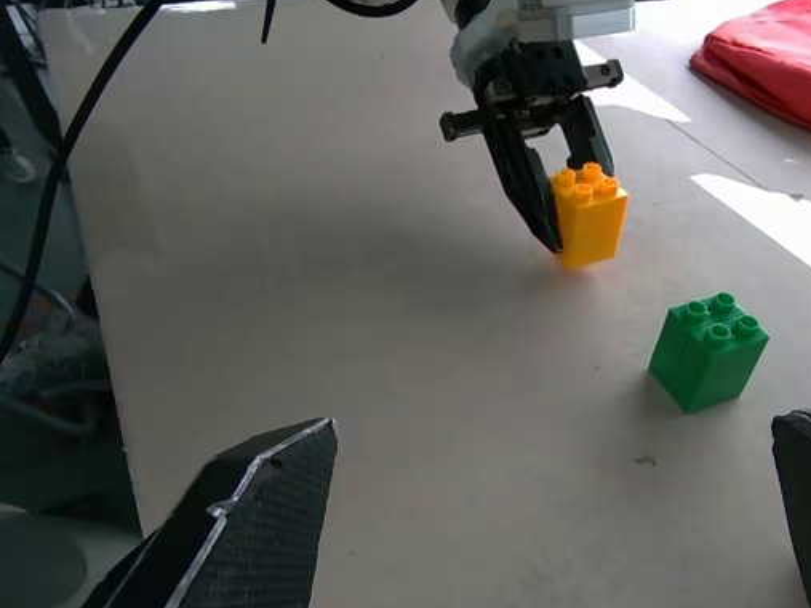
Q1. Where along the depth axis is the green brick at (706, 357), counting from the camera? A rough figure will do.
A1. It's 10 inches away.

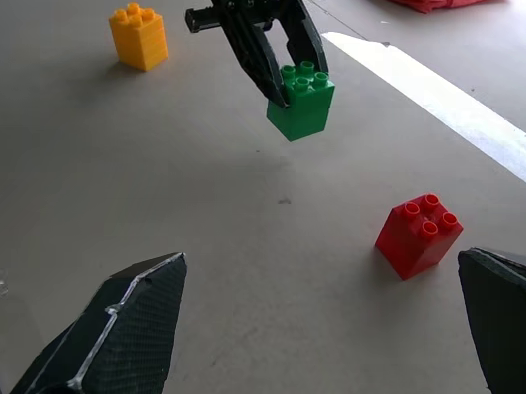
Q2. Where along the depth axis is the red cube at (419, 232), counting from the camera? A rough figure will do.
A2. It's 9 inches away.

